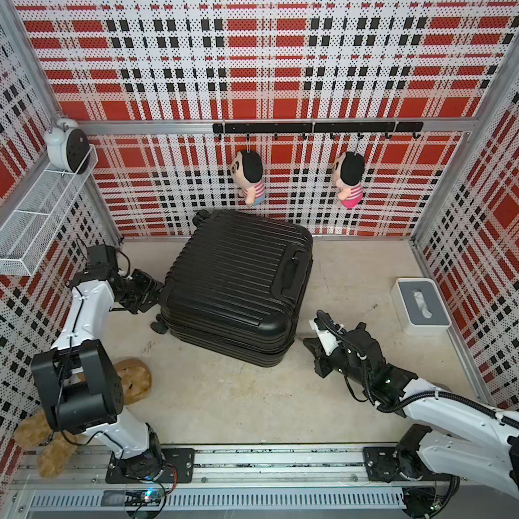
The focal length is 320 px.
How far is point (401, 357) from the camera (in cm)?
92.8
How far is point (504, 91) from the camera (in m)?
0.833
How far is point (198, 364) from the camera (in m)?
0.914
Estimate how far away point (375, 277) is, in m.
1.117
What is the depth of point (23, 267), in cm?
63.3
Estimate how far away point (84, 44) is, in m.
0.773
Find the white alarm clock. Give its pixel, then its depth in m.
(68, 145), 0.795 m
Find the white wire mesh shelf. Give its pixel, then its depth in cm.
(22, 243), 70.5 cm
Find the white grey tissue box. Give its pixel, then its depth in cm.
(420, 309), 97.0 cm
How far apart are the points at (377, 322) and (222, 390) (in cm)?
52.2
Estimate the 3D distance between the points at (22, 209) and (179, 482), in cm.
71.6
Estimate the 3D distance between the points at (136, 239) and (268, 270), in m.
0.671
